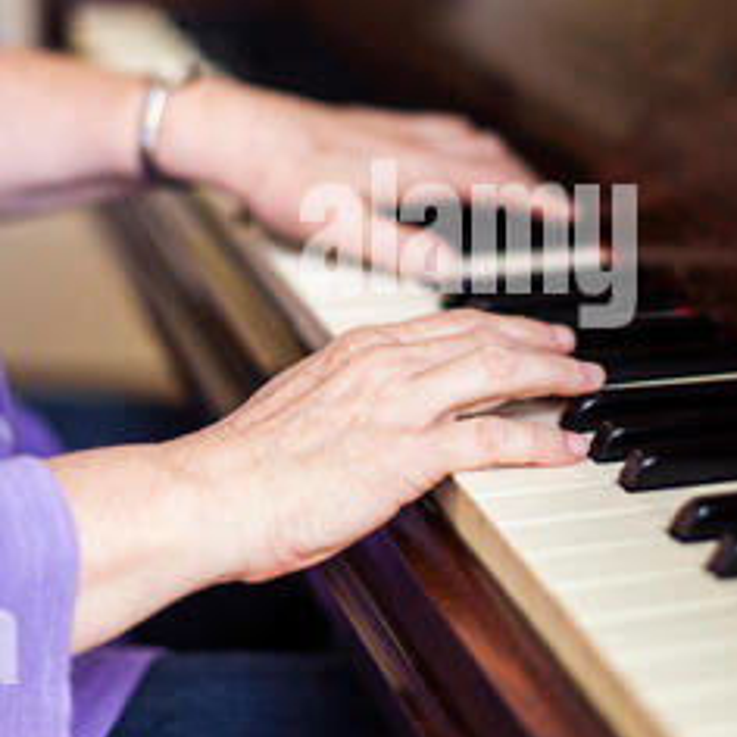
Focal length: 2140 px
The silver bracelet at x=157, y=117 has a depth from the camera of 101cm.
